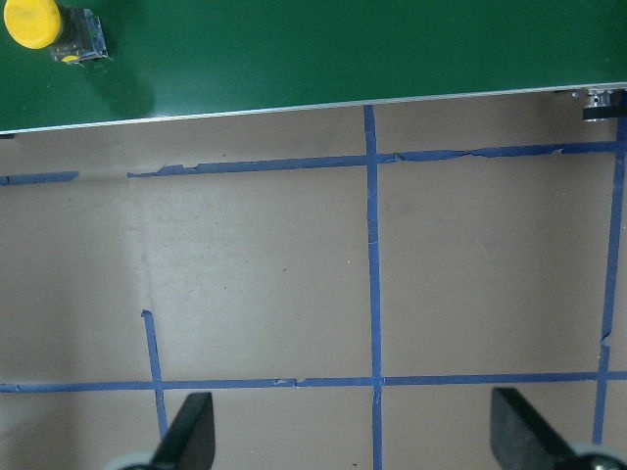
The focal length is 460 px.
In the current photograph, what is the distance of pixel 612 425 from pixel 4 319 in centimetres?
68.2

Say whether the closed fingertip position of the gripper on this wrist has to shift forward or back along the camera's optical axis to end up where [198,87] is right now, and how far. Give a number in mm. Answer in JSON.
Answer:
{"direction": "forward", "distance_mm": 215}

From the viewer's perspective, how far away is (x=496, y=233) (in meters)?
0.458

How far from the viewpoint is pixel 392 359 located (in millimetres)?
491

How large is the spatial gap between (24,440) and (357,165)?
507mm

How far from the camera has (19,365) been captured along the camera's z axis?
0.519 m

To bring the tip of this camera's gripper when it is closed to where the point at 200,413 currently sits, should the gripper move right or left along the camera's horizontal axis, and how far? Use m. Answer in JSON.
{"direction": "left", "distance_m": 0.045}

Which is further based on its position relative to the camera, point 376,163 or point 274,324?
point 274,324

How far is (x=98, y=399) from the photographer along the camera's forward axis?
1.711 feet

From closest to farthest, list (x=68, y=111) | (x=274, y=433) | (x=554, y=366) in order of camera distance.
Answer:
(x=68, y=111)
(x=554, y=366)
(x=274, y=433)

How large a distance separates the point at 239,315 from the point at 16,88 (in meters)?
0.293

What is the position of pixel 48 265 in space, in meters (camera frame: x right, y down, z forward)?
(-0.289, 0.033, 0.492)

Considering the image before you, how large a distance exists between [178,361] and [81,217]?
0.612 feet

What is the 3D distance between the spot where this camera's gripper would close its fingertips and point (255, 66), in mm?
292

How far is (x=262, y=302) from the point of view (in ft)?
1.596

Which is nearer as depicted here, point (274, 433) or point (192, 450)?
point (192, 450)

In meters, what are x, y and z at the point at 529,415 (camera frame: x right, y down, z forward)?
(0.058, 0.049, 0.124)

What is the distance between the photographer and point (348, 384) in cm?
50.0

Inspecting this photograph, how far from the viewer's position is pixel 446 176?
449mm

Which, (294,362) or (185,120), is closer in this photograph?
(185,120)

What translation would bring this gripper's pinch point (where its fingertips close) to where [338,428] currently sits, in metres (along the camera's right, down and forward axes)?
(0.014, 0.160, 0.351)

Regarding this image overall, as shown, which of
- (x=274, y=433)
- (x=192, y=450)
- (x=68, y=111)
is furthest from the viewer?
(x=274, y=433)

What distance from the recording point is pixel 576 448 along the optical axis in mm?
499

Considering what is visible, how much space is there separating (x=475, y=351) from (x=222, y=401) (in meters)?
0.283

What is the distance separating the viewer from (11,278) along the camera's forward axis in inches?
19.59

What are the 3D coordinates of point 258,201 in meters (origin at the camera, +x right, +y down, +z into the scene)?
(-0.059, -0.035, 0.465)

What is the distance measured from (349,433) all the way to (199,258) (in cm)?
25.7
